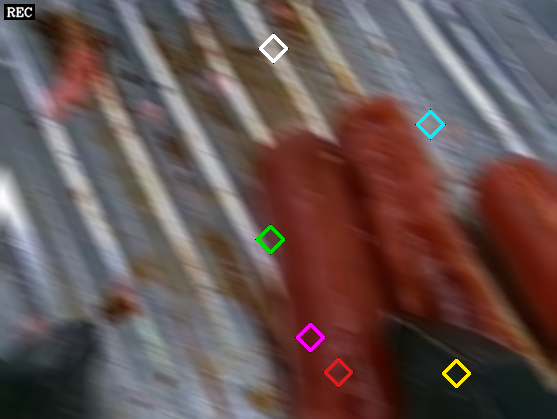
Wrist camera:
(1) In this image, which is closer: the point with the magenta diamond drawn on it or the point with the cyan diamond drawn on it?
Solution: point with the magenta diamond drawn on it
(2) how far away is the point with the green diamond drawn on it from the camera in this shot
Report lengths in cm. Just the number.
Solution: 12.8
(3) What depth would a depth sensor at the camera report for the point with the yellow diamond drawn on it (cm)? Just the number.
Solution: 8.7
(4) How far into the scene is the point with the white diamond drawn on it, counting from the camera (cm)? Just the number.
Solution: 15.6
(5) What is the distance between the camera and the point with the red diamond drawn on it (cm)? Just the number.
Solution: 10.9
